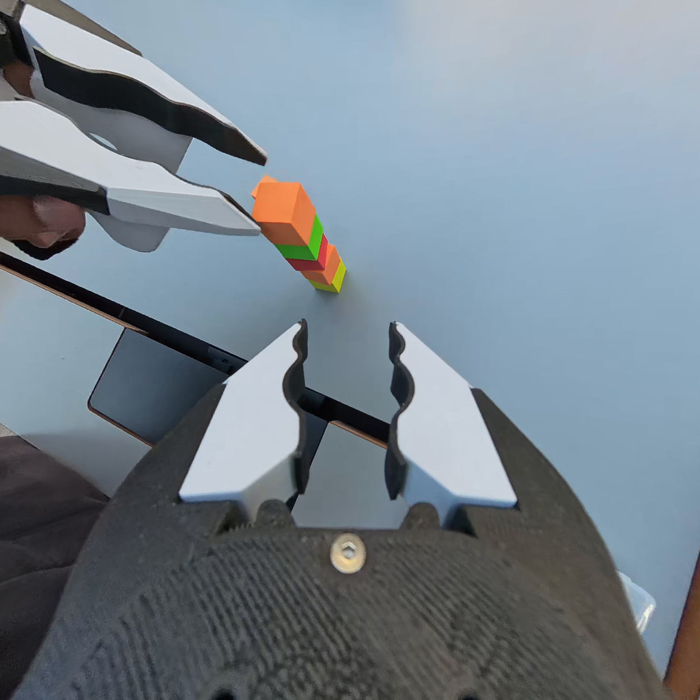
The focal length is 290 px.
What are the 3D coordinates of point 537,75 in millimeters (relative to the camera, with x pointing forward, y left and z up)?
(283, -181, 265)

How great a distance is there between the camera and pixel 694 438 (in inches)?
8.21

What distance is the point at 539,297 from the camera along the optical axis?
0.247 metres

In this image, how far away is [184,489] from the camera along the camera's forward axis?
0.063m

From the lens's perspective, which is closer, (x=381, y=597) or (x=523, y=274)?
(x=381, y=597)

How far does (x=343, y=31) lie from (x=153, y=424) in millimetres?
487

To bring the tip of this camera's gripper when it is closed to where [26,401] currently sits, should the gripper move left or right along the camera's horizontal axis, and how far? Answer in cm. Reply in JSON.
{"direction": "left", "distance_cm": 37.0}

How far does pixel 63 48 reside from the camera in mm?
121

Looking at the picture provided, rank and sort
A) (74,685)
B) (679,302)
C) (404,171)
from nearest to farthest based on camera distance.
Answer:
(74,685) < (679,302) < (404,171)

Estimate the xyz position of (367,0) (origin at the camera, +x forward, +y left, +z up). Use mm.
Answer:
(342, -20, 406)

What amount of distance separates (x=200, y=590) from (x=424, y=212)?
1.001ft

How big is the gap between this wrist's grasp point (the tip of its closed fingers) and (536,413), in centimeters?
17.9

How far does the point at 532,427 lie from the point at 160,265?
40.3cm

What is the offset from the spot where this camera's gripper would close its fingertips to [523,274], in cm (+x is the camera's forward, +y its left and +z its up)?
(10.1, -14.9, 5.0)

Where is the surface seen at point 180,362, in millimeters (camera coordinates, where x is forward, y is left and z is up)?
(304, 175, -13)

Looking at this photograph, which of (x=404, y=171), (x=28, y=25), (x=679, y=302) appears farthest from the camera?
(x=404, y=171)

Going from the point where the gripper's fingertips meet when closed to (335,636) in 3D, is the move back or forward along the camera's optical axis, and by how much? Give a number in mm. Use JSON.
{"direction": "back", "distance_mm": 111}

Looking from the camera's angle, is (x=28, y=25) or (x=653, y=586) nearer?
(x=28, y=25)

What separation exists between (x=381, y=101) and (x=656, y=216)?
0.277 meters

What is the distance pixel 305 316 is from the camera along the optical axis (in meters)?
0.287

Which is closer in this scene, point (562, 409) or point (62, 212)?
point (62, 212)

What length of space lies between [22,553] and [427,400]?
307 mm

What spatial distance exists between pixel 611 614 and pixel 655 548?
0.247 meters

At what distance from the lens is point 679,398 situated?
0.215m

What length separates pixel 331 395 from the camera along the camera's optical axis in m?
0.267

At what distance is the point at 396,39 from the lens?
324 millimetres

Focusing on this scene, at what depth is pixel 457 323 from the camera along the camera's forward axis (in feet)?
0.842
